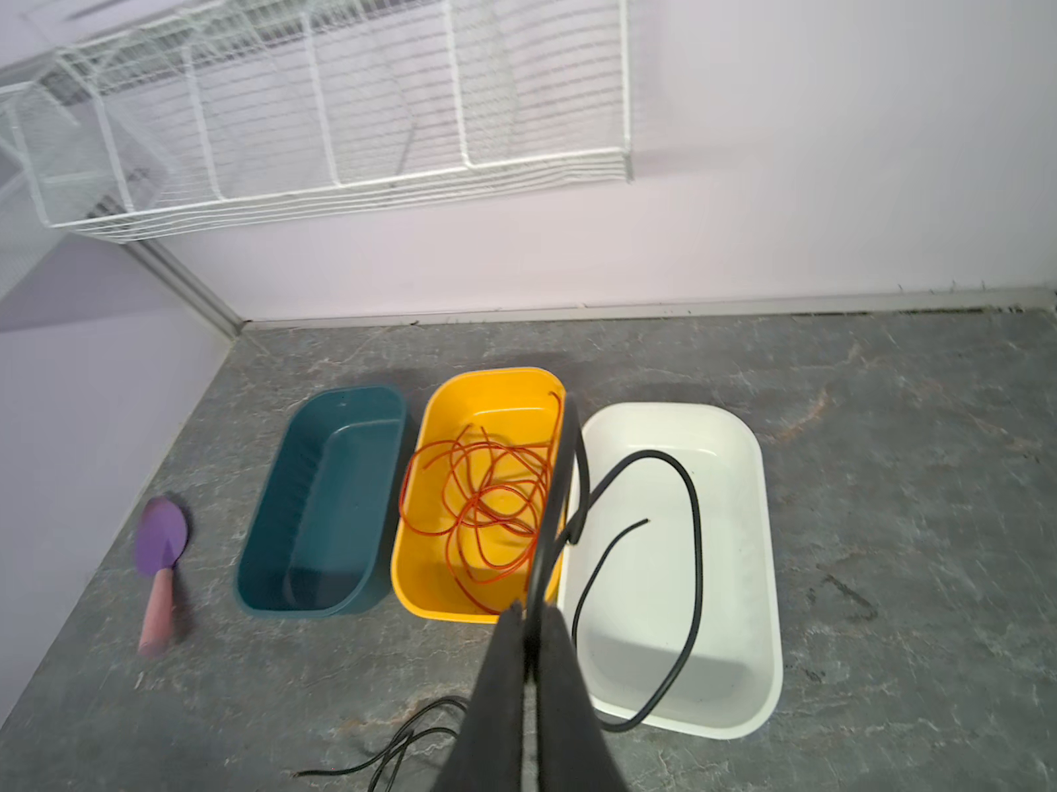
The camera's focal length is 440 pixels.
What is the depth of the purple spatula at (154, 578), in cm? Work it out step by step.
Actual size ≈ 19.6 cm
Endpoints: (142, 654), (167, 499)
Size in pixels = √((167 − 142)² + (654 − 499)²) = 157 px
Distance = focal length × actual size / size in pixels = 440 × 19.6 / 157 = 54.9 cm
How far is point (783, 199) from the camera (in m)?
0.47
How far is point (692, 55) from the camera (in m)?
0.38
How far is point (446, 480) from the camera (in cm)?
50.9
